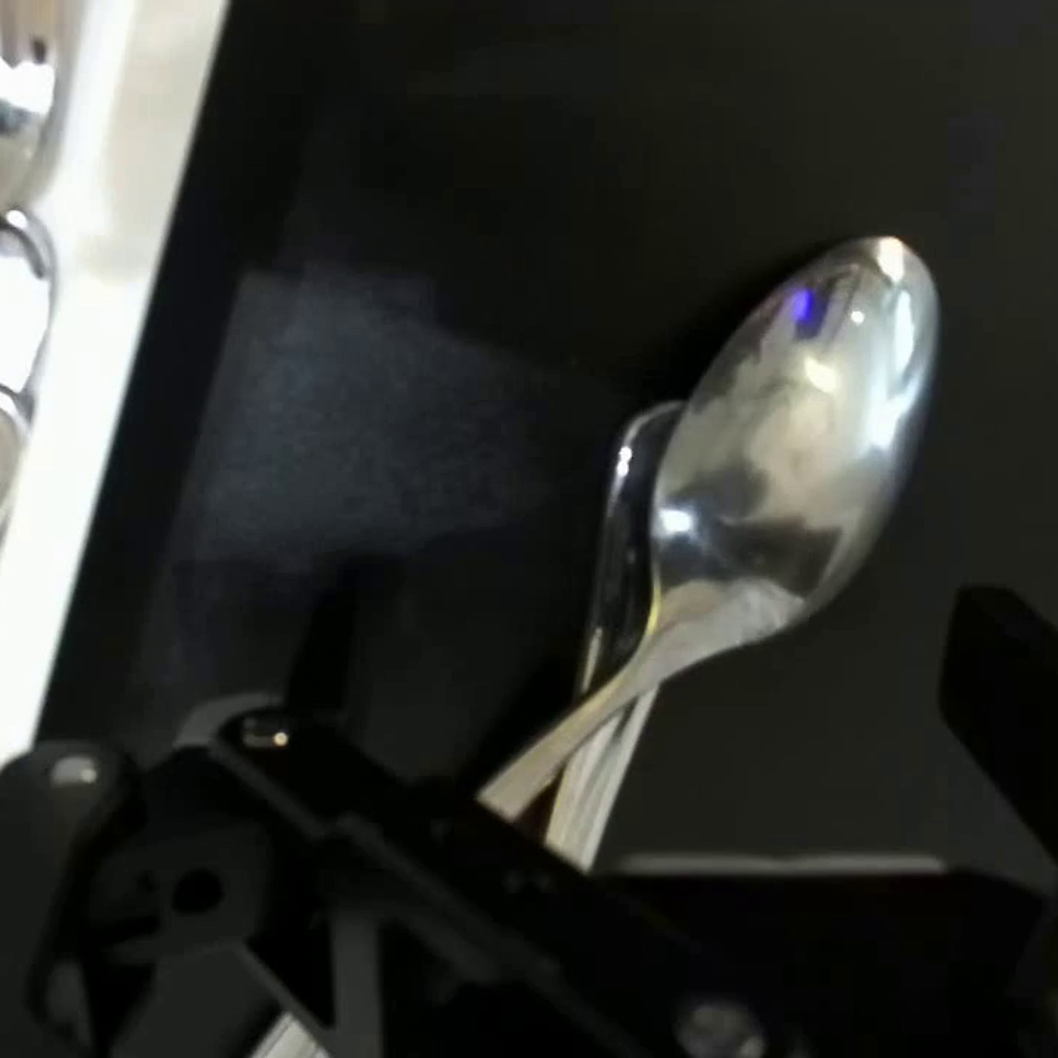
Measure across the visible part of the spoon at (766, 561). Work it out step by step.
True span ≈ 3.3 cm
Opposite edges: (653, 502), (831, 596)
Span in pixels = √((831 - 653)² + (596 - 502)²) = 201 px
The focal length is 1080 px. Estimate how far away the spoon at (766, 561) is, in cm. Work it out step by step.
Distance from the camera = focal length × true span / span in pixels = 1080 × 3.3 / 201 = 17.7 cm
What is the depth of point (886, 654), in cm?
18.9
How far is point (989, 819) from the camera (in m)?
0.199
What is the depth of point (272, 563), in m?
0.174
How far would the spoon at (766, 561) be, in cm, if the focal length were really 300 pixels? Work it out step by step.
Distance from the camera = focal length × true span / span in pixels = 300 × 3.3 / 201 = 4.9 cm
